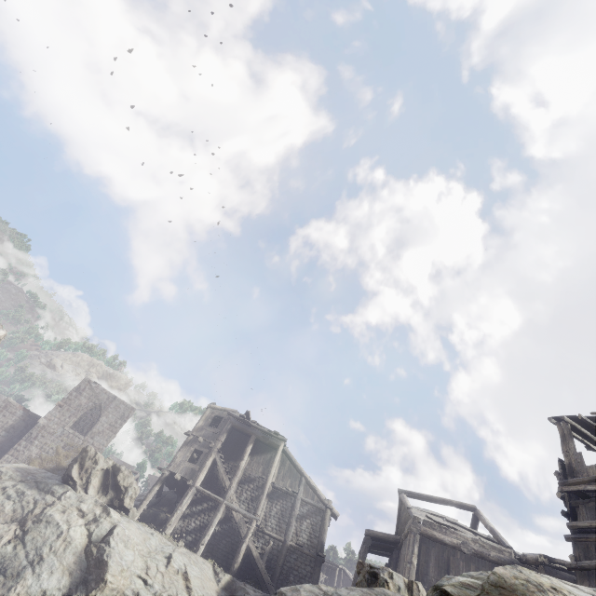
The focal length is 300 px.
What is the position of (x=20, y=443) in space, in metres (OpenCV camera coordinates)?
(-23.66, 12.40, 25.36)

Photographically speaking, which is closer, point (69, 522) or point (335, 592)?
point (335, 592)

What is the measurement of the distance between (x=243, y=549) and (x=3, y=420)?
24494mm

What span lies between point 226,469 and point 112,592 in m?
11.5

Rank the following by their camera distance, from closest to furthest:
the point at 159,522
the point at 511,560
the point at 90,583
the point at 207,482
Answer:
1. the point at 90,583
2. the point at 511,560
3. the point at 159,522
4. the point at 207,482

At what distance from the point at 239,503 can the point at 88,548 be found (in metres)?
9.23

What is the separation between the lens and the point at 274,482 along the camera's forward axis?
23.1m

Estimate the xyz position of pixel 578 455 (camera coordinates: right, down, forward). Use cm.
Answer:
(1100, 618, 1167)

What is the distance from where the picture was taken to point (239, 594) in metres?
15.9

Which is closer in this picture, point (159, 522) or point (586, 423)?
point (586, 423)

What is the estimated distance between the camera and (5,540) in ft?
42.9

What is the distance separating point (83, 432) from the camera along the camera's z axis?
106 ft

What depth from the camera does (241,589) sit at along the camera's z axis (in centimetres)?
1611

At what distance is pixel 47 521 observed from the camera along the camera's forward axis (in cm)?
1387

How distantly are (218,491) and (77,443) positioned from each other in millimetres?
15113

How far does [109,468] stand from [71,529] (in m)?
3.42

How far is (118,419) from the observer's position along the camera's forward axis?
98.2 ft

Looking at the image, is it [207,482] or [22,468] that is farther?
[207,482]

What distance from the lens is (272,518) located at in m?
21.8

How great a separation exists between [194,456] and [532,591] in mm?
28744

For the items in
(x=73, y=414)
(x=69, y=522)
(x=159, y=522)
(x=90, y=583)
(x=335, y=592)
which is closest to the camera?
(x=335, y=592)

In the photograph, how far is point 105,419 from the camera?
2936cm

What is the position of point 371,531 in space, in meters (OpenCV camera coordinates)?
(4.95, 15.80, 20.19)
